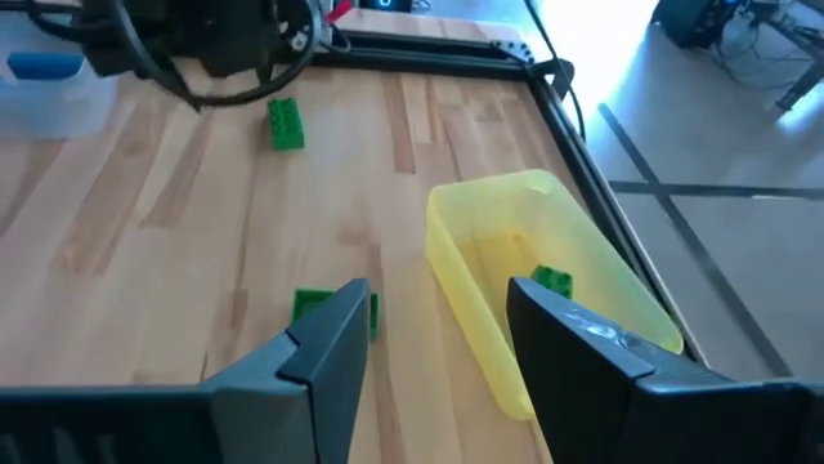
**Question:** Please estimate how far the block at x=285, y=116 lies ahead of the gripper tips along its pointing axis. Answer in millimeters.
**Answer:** about 369 mm

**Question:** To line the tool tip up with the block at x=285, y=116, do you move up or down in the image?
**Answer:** up

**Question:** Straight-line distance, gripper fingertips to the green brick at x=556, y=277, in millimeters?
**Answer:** about 279 mm

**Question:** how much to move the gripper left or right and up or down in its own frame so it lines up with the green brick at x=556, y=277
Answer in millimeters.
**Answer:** right by 116 mm, down by 110 mm

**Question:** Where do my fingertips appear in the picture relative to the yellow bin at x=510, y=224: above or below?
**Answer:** below

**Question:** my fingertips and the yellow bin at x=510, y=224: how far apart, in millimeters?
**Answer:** about 314 mm

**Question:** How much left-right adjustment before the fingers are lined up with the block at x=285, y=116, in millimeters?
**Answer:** left by 146 mm

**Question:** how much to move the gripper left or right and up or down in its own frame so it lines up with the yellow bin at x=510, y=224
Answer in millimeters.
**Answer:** right by 87 mm, down by 84 mm

